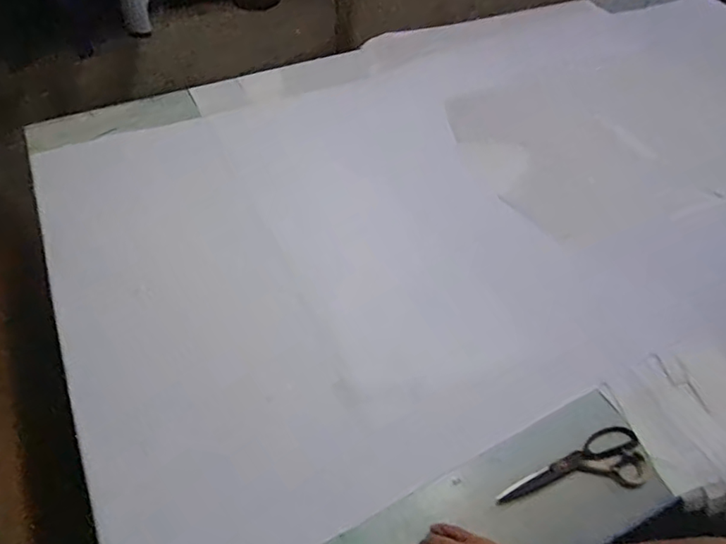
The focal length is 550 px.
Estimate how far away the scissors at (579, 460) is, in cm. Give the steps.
Edges: (495, 498), (644, 481)
Physical size across the line of sight: about 20.1 cm
Size in the image = sqrt((644 - 495)^2 + (498 - 481)^2) = 150 px
Depth = focal length * physical size / size in the image = 550 * 20.1 / 150 = 73.7 cm
